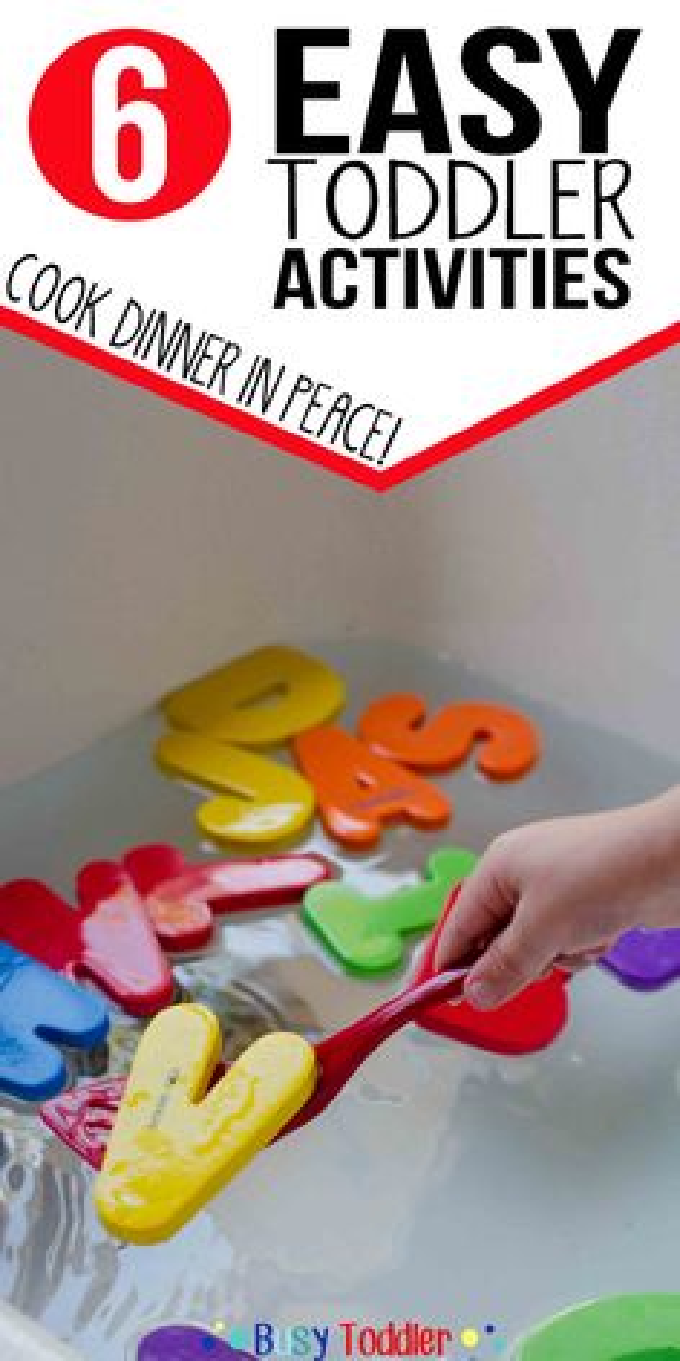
- Give an estimate of the overall length of the orange letter near (x=450, y=736).
- 75 mm.
- Let me know the length of the floating foam letter near (x=194, y=1123).
- 80 mm.
- Between the orange letter near (x=450, y=736) and the floating foam letter near (x=194, y=1123), which is at greater depth?
- The orange letter.
- Compute the depth of the red slotted spoon in camera coordinates.
- 1111 mm.
